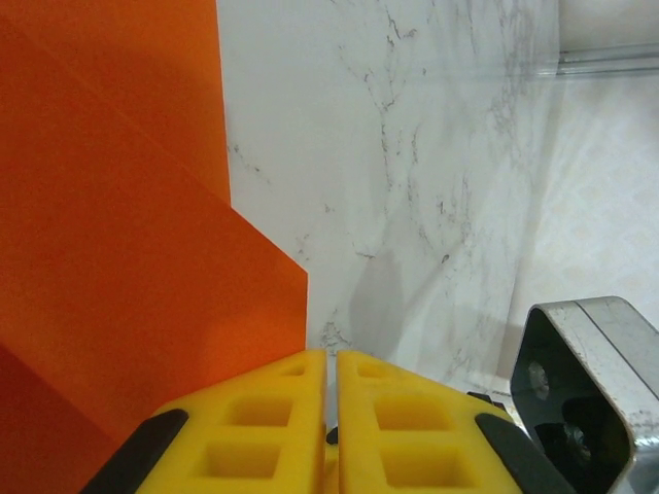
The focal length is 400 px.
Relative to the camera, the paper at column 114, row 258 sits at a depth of 69 millimeters.
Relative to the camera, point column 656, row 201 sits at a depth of 594 millimeters.
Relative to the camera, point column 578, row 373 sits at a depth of 97 millimeters.
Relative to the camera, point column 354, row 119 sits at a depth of 146 millimeters.
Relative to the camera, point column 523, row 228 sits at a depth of 612 millimeters.
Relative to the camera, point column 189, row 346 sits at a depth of 82 millimeters.
